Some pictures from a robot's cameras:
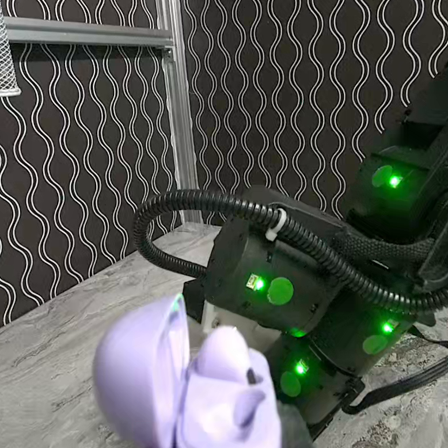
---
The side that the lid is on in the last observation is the left.
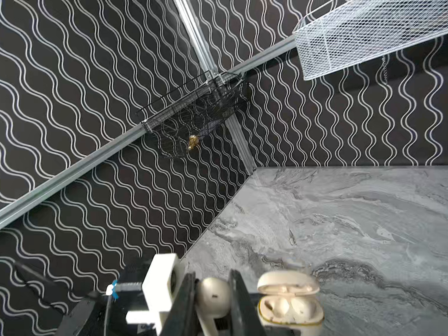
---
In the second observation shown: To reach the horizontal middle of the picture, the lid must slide left.
